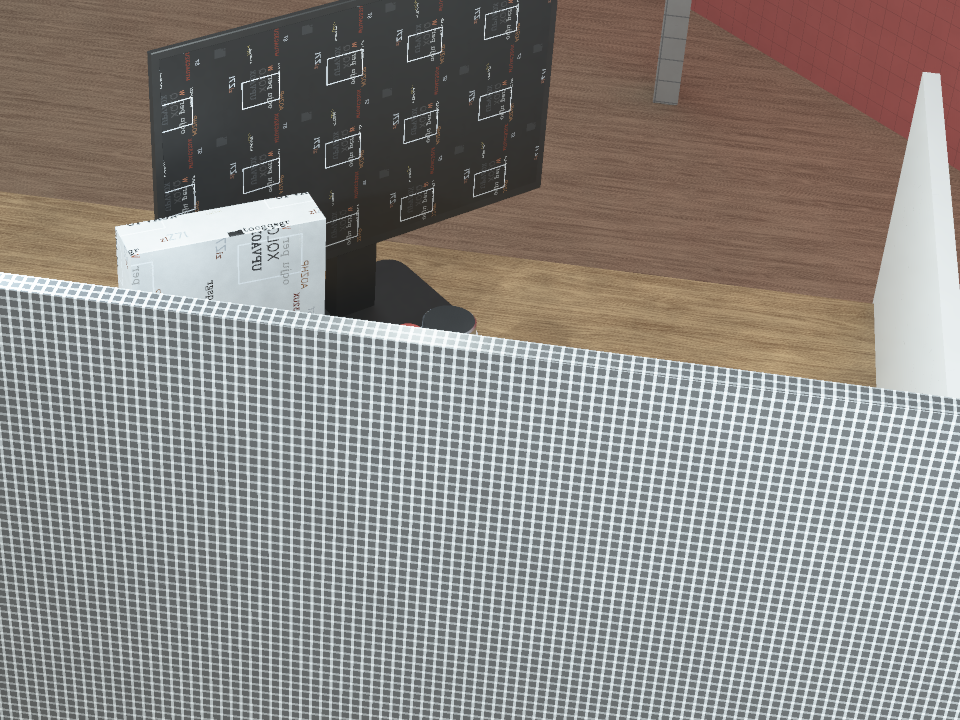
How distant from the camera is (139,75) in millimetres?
4736

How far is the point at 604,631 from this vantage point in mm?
1608

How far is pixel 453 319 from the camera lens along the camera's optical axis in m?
2.239

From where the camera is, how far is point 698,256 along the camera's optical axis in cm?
426.3

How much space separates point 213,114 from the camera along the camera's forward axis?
2115 mm

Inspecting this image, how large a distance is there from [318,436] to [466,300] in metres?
0.955

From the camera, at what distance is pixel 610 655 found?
5.323ft

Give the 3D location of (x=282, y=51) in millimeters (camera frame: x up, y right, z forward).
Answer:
(325, -208, 2126)

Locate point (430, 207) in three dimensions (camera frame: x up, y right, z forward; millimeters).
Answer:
(180, -59, 2384)

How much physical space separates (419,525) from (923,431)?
0.393 m

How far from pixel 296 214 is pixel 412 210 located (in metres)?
0.298

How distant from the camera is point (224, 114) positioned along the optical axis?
6.969ft

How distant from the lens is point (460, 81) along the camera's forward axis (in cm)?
230.5

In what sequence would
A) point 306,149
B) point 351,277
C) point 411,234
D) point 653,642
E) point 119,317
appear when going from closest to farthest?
1. point 119,317
2. point 653,642
3. point 306,149
4. point 351,277
5. point 411,234

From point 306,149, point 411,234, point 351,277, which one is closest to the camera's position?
point 306,149

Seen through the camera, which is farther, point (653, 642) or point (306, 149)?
point (306, 149)

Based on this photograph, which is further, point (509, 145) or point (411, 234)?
point (411, 234)

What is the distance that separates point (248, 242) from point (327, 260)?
311 millimetres

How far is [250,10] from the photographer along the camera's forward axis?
503.0 cm

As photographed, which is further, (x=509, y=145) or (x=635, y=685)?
(x=509, y=145)

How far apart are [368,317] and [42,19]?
2.797 m

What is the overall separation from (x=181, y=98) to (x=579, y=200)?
2393 millimetres

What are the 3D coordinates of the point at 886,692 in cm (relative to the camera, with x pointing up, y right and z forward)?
(-26.5, 32.3, 160.4)
